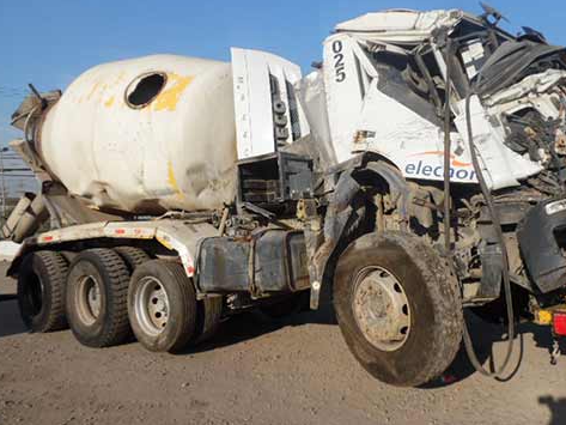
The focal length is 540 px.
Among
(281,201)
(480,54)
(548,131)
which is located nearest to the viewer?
(548,131)

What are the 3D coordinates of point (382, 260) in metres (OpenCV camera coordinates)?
(0.75, 0.36, 4.08)

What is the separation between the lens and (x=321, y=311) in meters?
8.02

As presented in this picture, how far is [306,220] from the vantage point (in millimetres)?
5111

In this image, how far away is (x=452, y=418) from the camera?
152 inches

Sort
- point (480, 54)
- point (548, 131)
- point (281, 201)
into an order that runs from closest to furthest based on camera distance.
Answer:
point (548, 131), point (480, 54), point (281, 201)

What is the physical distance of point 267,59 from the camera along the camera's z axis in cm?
643

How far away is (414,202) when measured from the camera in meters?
4.22

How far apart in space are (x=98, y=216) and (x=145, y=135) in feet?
7.40

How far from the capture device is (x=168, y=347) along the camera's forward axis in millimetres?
5785

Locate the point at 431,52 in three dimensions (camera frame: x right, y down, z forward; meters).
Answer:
(1.30, -1.41, 4.67)

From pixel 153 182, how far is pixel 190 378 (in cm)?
252

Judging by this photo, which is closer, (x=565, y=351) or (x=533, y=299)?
(x=533, y=299)

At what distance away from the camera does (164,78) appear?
6.69m

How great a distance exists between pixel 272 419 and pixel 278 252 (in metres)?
1.53

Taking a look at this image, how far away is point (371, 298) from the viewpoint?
4.21m

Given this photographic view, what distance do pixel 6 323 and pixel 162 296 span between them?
147 inches

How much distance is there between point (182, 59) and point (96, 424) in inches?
185

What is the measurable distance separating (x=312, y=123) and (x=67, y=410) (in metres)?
3.37

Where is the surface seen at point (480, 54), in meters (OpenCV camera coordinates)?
(1.75, -1.40, 4.69)

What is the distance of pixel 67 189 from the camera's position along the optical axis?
8108 mm
